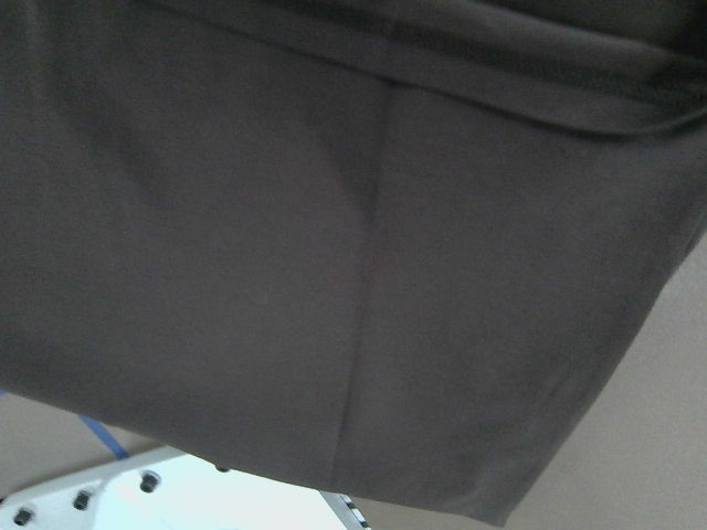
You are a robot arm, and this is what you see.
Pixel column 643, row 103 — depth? Roughly 200 mm
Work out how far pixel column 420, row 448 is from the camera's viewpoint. Roughly 304 mm
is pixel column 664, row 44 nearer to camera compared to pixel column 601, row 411 Yep
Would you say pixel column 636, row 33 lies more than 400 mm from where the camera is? Nope
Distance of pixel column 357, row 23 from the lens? Roughly 201 mm
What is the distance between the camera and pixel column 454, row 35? Roughly 199 mm
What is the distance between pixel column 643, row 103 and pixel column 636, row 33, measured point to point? Roughly 26 mm
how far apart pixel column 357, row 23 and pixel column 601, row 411 Roughly 235 mm
